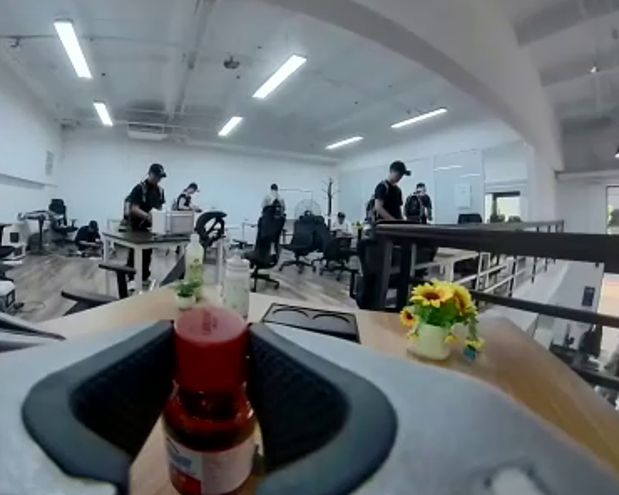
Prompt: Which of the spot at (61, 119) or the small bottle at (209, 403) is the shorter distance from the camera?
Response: The small bottle at (209, 403), by the look of it.

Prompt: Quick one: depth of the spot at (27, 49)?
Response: Looks like 1.29 metres.

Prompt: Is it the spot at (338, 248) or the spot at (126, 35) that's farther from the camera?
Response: The spot at (338, 248), I'd say.

